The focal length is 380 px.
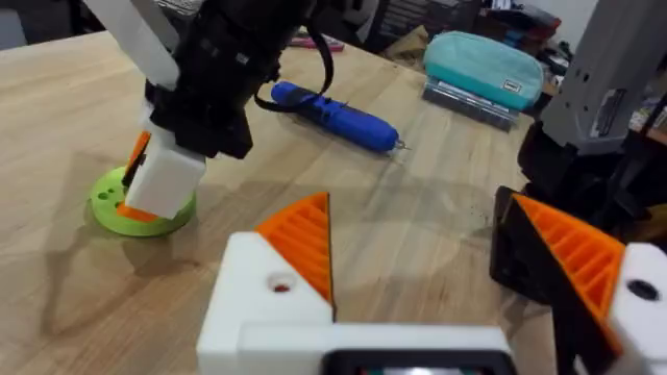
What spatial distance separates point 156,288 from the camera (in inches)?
11.99

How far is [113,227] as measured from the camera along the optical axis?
329mm

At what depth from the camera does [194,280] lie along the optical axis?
0.318 meters

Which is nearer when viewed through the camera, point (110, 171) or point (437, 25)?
point (110, 171)

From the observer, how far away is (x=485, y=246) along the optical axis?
0.455 metres

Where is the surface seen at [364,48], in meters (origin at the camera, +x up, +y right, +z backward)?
(0.673, 0.159, -1.787)

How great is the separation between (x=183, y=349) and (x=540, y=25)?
1.751 meters

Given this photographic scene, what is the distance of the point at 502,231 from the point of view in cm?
45.9

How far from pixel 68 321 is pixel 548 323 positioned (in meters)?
0.423

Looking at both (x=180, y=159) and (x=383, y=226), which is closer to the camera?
(x=180, y=159)

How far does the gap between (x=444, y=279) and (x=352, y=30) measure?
4.168 ft

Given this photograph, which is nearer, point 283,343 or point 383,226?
point 283,343

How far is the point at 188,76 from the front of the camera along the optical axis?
0.239 meters

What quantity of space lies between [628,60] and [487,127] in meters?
0.432

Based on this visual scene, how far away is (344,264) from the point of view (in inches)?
14.77

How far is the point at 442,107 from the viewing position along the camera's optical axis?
0.774 m

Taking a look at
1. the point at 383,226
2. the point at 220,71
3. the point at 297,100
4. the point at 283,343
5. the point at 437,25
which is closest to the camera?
the point at 283,343

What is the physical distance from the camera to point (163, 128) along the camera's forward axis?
235 mm

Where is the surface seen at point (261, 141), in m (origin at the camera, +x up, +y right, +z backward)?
(0.067, -0.093, -0.509)

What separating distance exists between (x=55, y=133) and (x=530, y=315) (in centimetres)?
54.1

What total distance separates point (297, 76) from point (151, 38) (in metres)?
0.512

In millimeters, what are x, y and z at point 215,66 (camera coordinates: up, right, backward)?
(78, -72, -236)

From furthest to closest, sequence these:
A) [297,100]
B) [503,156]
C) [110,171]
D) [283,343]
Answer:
[503,156] → [297,100] → [110,171] → [283,343]
